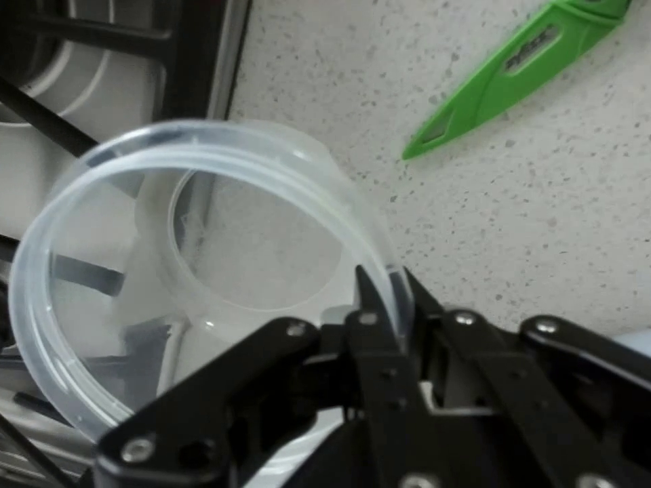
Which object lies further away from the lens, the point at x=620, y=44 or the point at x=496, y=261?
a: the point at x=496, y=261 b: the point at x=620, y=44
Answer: a
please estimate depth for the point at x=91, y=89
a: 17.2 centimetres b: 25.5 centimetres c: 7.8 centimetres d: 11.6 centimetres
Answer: b
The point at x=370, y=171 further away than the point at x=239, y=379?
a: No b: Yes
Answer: b
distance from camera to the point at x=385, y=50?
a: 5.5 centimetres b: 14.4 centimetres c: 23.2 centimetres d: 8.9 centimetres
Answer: c
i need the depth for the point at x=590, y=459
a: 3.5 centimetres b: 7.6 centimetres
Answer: b
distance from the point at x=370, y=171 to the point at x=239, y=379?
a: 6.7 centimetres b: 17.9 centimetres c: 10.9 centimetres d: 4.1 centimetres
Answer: b
